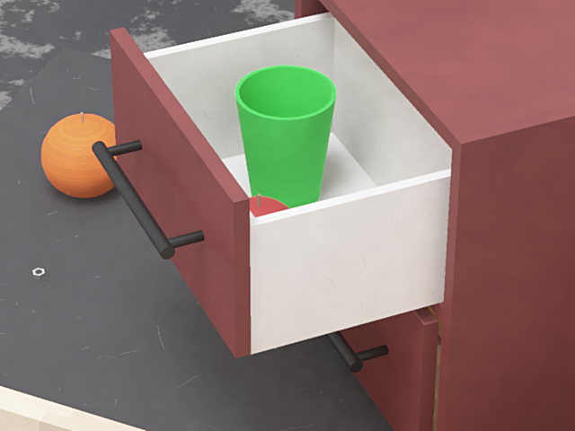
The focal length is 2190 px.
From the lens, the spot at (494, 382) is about 1.65 meters away.
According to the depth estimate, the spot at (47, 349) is 1.82 meters from the camera.
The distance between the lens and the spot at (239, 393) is 1.78 meters.
